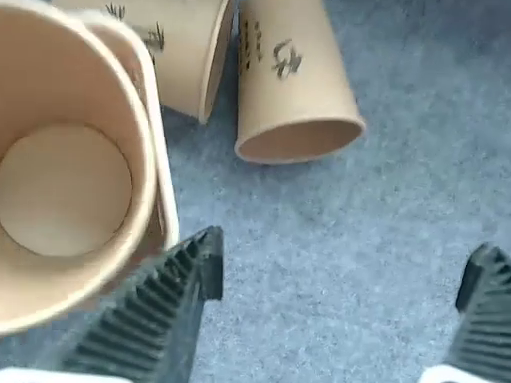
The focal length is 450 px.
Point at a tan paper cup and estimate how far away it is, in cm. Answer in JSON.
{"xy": [298, 108], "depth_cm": 22.7}
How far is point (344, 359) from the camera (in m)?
0.280
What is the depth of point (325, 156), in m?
0.288
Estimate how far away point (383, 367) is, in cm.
28.4
